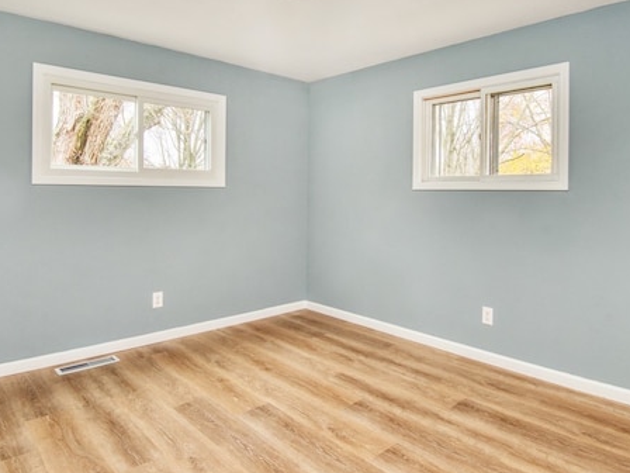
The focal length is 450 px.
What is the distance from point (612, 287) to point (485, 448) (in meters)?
1.31

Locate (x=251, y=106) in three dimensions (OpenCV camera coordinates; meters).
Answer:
(-0.60, -1.24, 4.23)

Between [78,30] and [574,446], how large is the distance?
4027 mm

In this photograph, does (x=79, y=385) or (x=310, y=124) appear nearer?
(x=79, y=385)

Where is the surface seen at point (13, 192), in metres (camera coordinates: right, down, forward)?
(-1.99, -0.30, 3.03)

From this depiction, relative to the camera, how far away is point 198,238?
397cm

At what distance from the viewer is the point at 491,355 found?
128 inches

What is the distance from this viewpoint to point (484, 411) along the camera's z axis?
8.34ft

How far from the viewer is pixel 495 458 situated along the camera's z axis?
6.85 ft

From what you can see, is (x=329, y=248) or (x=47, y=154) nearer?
(x=47, y=154)

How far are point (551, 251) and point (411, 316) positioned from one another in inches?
51.4

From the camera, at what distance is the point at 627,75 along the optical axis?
2.52 m

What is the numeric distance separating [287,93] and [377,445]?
135 inches

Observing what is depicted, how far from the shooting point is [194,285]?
3.97m

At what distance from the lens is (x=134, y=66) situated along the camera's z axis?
3496mm

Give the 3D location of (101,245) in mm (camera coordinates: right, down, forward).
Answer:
(-1605, 65, 3440)

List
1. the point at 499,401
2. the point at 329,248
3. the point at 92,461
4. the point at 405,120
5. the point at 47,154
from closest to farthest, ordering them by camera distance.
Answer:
the point at 92,461 < the point at 499,401 < the point at 47,154 < the point at 405,120 < the point at 329,248

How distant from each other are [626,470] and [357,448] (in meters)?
1.21

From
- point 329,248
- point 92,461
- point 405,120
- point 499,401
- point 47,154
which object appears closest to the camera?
point 92,461

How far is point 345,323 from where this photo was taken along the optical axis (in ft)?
14.2

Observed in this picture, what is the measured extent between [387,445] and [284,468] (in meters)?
0.52

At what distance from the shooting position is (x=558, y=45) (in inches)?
111

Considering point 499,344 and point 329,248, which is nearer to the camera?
point 499,344
